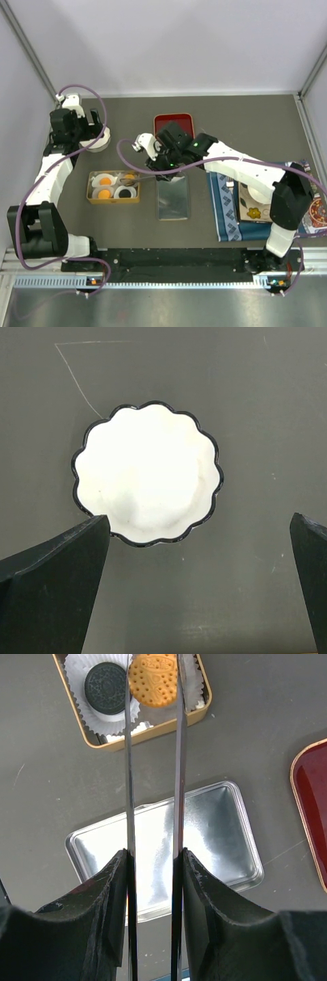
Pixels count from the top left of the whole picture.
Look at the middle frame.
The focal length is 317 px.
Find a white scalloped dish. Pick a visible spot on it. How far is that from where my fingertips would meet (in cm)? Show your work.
Where the fingertips would meet: pixel (198, 523), depth ≈ 14.9 cm
White scalloped dish: pixel (147, 482), depth ≈ 32.3 cm
Ahead = object depth - fingertip depth = 32.3 - 14.9 = 17.4 cm
Right of the fingertips ≈ -5.1 cm
Down from the fingertips ≈ -1.9 cm
Distance = √(ahead² + right² + down²) = √(17.4² + (-5.1)² + (-1.9)²) = 18.2 cm
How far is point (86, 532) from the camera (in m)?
0.12
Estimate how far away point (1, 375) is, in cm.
35.4
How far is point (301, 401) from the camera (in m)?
0.38
